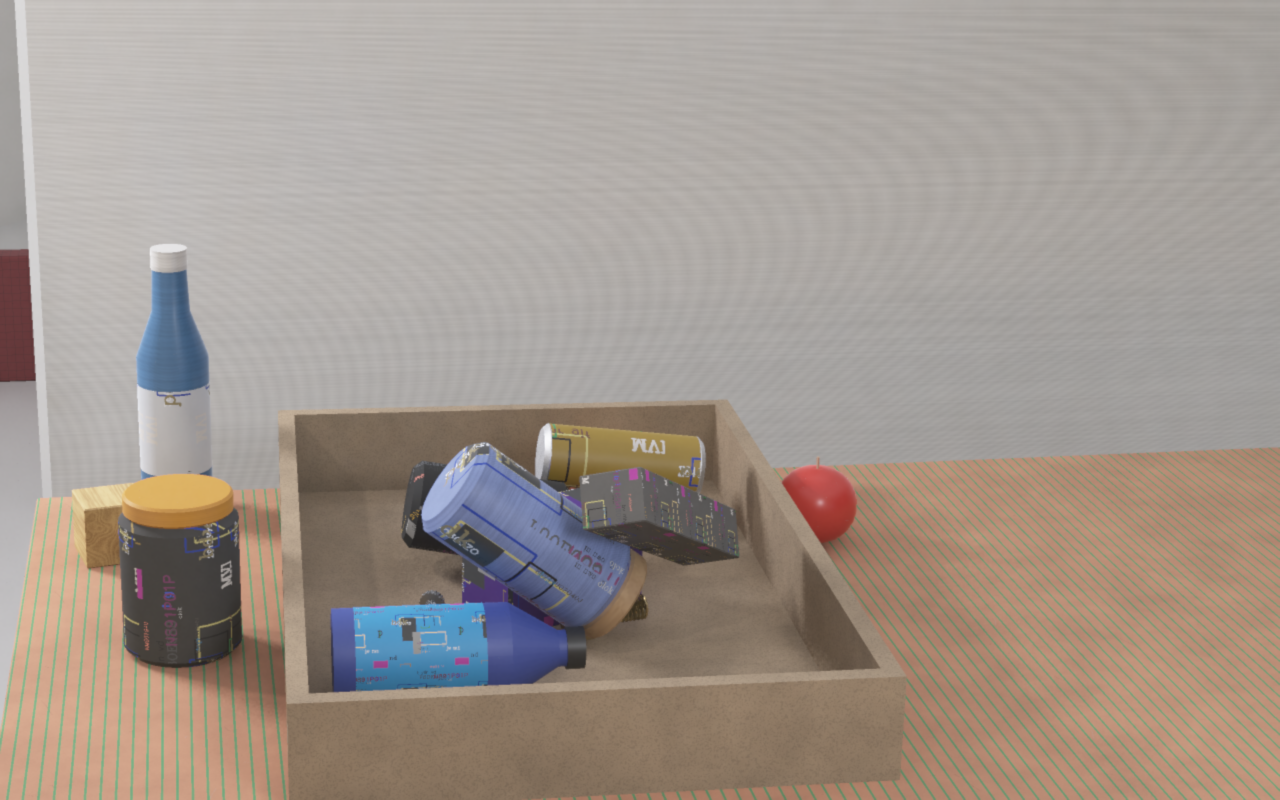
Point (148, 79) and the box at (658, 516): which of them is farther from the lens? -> point (148, 79)
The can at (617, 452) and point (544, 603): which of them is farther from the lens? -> can at (617, 452)
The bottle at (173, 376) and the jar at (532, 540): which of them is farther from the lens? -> bottle
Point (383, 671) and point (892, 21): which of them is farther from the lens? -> point (892, 21)
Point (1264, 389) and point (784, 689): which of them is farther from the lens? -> point (1264, 389)
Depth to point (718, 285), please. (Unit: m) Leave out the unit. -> 2.41
